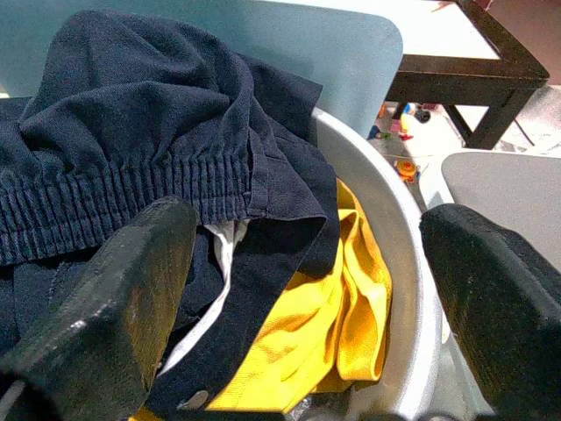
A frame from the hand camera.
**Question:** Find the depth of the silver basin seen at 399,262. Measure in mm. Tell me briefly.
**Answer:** It's 237 mm away.

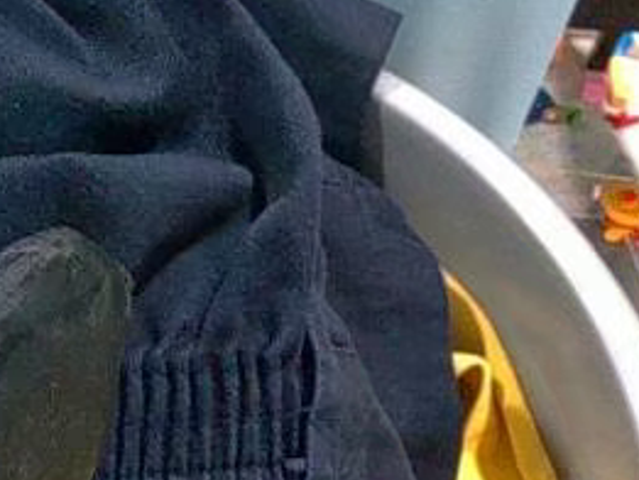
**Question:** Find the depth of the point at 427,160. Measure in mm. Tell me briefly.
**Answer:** It's 281 mm away.

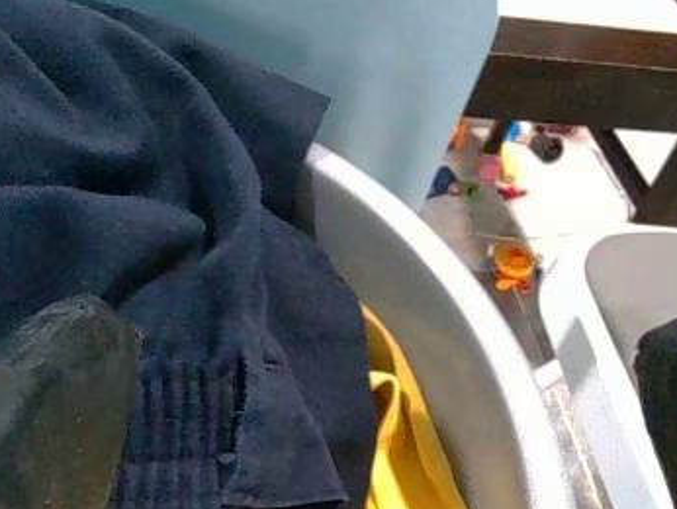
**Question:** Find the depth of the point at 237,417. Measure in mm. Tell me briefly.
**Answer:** It's 146 mm away.

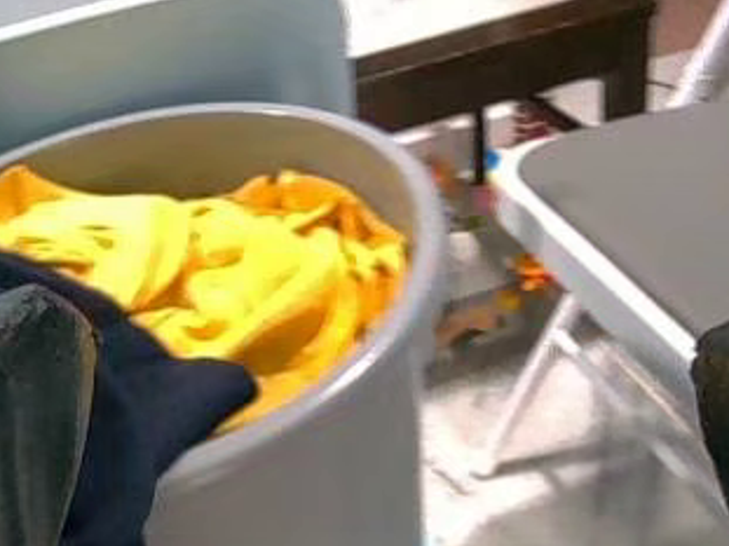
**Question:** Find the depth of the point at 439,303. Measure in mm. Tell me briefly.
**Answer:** It's 413 mm away.

